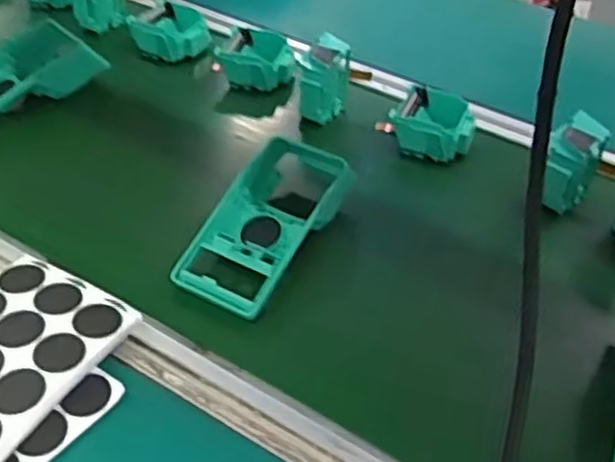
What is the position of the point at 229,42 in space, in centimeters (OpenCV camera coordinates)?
(-9.1, -22.1, 84.0)

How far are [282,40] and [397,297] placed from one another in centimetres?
39.0

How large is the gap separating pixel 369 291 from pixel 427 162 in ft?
0.652

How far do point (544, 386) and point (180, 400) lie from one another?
275 millimetres

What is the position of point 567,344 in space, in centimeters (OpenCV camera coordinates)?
(20.4, 8.9, 56.7)

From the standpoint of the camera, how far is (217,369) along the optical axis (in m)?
0.529

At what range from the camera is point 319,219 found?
24.22 inches

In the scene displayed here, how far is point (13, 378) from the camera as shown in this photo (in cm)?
48.1

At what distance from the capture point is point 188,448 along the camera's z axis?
0.484 m

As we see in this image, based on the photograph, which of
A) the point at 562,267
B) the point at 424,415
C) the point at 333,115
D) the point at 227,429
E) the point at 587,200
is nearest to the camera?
the point at 227,429

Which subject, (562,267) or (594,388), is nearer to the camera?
(594,388)

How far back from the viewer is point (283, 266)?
58.3cm

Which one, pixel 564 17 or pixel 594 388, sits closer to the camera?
pixel 564 17

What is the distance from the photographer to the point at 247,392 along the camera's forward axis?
1.690ft

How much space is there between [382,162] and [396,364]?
0.241m

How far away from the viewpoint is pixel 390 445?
22.12 inches

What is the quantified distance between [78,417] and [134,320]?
0.266 ft

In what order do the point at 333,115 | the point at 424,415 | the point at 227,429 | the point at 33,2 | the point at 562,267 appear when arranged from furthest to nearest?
the point at 33,2 → the point at 333,115 → the point at 562,267 → the point at 424,415 → the point at 227,429

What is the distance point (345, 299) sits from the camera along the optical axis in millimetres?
615

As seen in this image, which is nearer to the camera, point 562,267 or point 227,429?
point 227,429

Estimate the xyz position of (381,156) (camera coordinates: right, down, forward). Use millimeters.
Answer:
(78, -78, 756)

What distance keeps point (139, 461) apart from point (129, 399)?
0.045 metres

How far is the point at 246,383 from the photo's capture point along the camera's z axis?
20.51 inches
